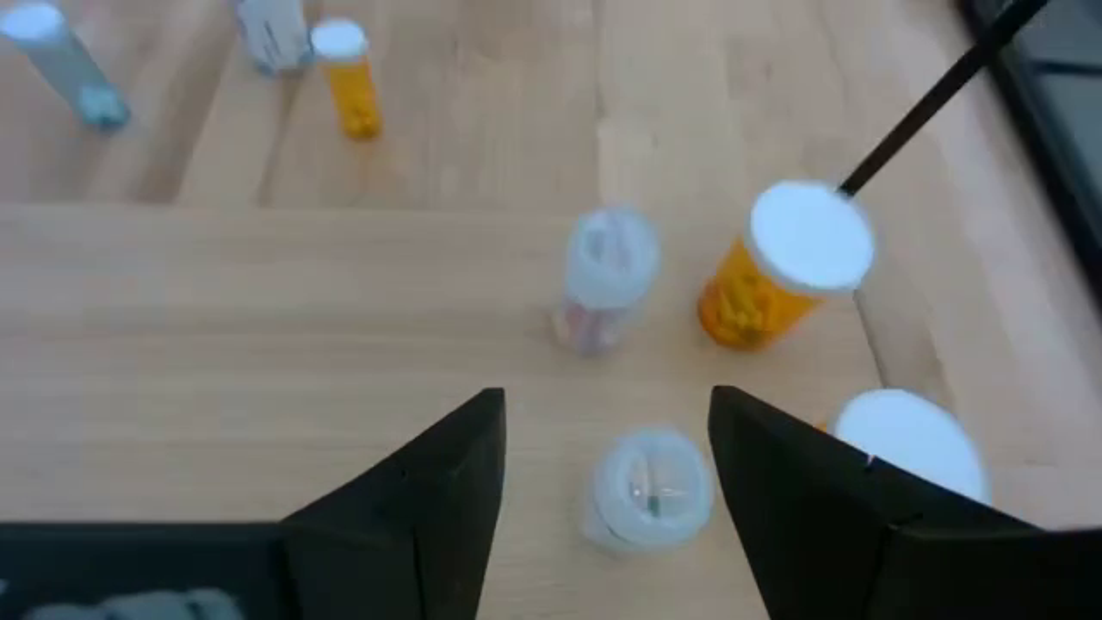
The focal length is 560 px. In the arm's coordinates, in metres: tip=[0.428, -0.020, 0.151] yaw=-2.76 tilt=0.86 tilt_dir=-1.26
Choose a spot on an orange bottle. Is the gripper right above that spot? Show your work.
Orange bottle: pixel (779, 269)
Spot straight below the gripper: (556, 507)
Gap right in the image ~ 0.070 m
Gap up in the image ~ 0.067 m
Image right, in the arm's axes = (cos(yaw), sin(yaw)) = (cos(-2.76), sin(-2.76)) = (-0.928, -0.372)
Image up, in the arm's axes = (-sin(yaw), cos(yaw)) = (0.372, -0.928)
Move = gap right * image right + gap up * image up = 0.070 * (-0.928, -0.372) + 0.067 * (0.372, -0.928) = (-0.040, -0.088) m
Goal = tip + move = (0.428, -0.020) + (-0.040, -0.088) = (0.388, -0.108) m
Distance to move = sqrt((-0.040)**2 + (-0.088)**2) = 0.097 m
Lined up (within 0.02 m)? 0.097 >= 0.02, so no
